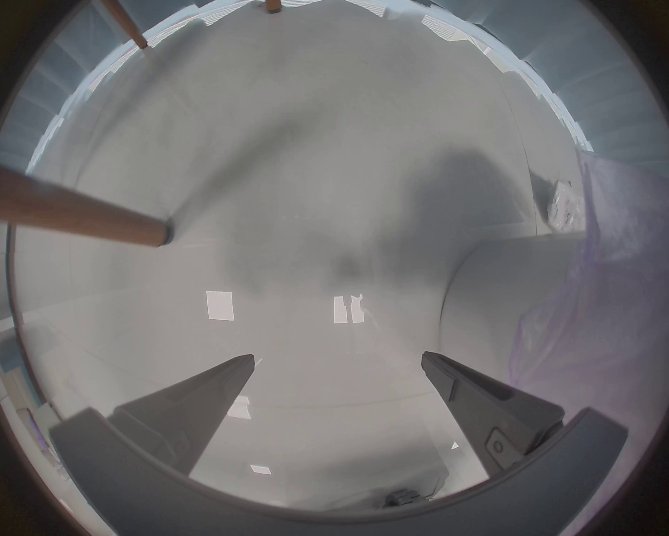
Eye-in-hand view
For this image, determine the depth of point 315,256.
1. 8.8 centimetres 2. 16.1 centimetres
2
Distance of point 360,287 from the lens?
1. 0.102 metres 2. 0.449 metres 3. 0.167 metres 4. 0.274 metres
3
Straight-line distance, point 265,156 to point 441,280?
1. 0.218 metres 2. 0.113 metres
1
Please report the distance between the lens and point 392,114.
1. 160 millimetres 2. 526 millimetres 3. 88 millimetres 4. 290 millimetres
1
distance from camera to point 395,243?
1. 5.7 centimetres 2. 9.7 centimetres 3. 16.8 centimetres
3
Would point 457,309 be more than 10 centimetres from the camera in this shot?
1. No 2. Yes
2
